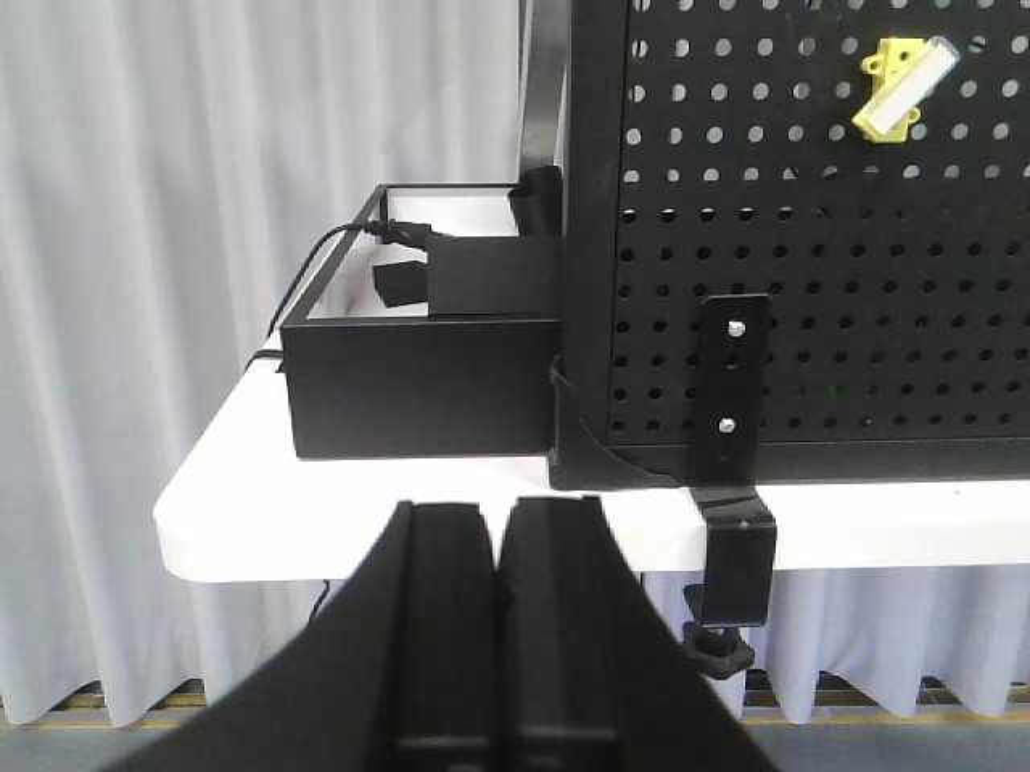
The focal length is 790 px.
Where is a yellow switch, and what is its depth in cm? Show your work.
Location: (902, 84)
Edges: (863, 132), (925, 38)
Size in the image = √((925 − 863)² + (132 − 38)²) = 113 px
Physical size ≈ 4.2 cm
Depth = focal length × physical size / size in the image = 790 × 4.2 / 113 = 29.4 cm
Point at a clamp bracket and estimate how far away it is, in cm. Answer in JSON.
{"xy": [733, 404], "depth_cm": 34.9}
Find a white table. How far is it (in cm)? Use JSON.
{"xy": [356, 500], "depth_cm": 36.6}
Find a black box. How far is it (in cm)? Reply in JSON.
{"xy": [422, 362], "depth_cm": 37.7}
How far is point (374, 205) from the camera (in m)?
0.665
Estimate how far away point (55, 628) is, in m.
1.287
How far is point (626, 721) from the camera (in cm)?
7.0
